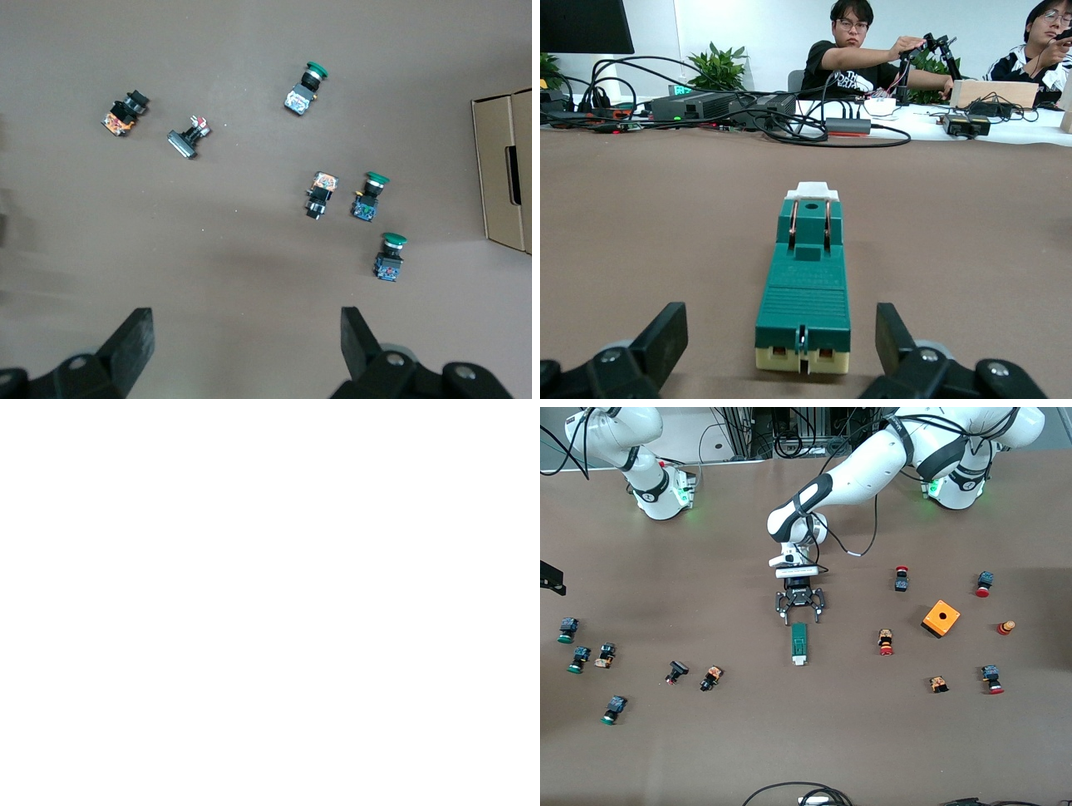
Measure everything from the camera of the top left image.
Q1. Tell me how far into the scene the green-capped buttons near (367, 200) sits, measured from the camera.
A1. approx. 52.7 cm

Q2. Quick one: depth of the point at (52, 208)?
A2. approx. 55.8 cm

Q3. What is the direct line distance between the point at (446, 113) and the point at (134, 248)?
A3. approx. 58.0 cm

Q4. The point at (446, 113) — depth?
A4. approx. 53.0 cm

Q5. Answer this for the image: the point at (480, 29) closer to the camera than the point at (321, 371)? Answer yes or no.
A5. yes

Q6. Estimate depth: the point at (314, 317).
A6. approx. 58.5 cm

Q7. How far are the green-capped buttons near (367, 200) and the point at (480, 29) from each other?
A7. approx. 32.6 cm

